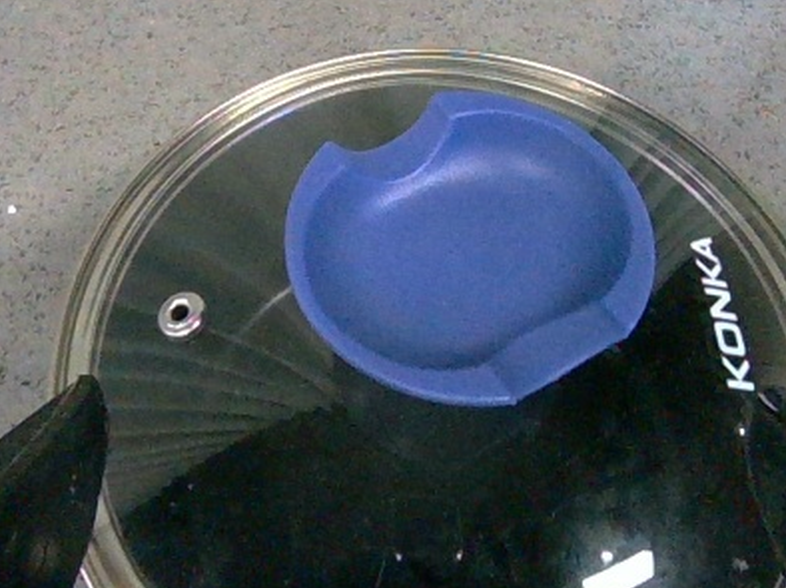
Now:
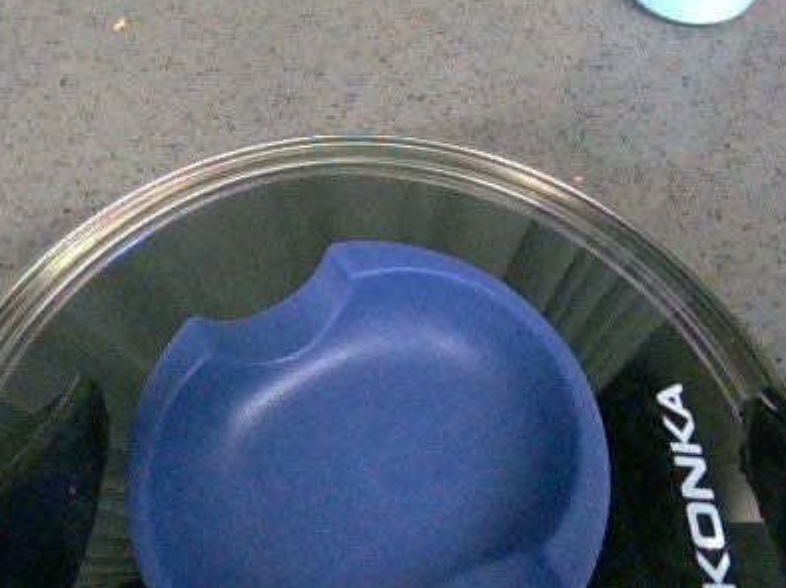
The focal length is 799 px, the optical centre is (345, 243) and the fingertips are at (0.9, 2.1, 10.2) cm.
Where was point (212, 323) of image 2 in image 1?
[343, 150]
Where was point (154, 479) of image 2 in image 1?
[306, 257]
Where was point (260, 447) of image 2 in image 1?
[381, 236]
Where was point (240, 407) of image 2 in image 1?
[367, 209]
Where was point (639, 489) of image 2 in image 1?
[673, 312]
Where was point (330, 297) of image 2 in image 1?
[434, 133]
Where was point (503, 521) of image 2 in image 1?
[572, 288]
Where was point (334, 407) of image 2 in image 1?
[436, 211]
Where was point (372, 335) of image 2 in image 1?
[465, 161]
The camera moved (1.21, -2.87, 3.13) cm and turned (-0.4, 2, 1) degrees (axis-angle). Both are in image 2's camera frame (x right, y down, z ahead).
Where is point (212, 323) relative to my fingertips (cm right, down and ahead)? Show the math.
In image 1: (343, 150)
Lens distortion: small
Without the rotation = (343, 150) rotated by (0.4, -2, -1) degrees = (313, 145)
Parallax in y = 145 - 323 = -178 px
Pixels from centre = 145 - 243 = -98 px
Depth = (focal length * move down - pixels from centre * move ahead) / parallax = (799 * (-2.87) - (-98) * 3.13) / (-178) = (-2293.13 - (-306.74)) / (-178) = -1986.39 / (-178) = 11.2 cm
Right of the camera = (x - centre x) * depth / focal length = (212 - 345) * 11.2 / 799 = -1.9 cm
Down from the camera = (y - centre y) * depth / focal length = (323 - 243) * 11.2 / 799 = 1.1 cm
From the fingertips = (right, down, depth) - fingertips = (-1.9, 1.1, 11.2) - (0.9, 2.1, 10.2) = (-2.8, -1.0, 1.0) cm
Between the fingers? maybe
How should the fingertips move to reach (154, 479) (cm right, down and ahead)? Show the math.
In image 1: (306, 257)
Lens distortion: small
Without the rotation = (306, 257) rotated by (0.4, -2, -1) degrees = (278, 252)
Parallax in y = 252 - 479 = -227 px
Pixels from centre = 252 - 243 = 9 px
Depth = (focal length * move down - pixels from centre * move ahead) / parallax = (799 * (-2.87) - 9 * 3.13) / (-227) = (-2293.13 - 28.17) / (-227) = -2321.3 / (-227) = 10.2 cm
Right of the camera = (x - centre x) * depth / focal length = (154 - 345) * 10.2 / 799 = -2.4 cm
Down from the camera = (y - centre y) * depth / focal length = (479 - 243) * 10.2 / 799 = 3.0 cm
From the fingertips = (right, down, depth) - fingertips = (-2.4, 3.0, 10.2) - (0.9, 2.1, 10.2) = (-3.3, 0.9, 0.0) cm
Between the fingers? maybe
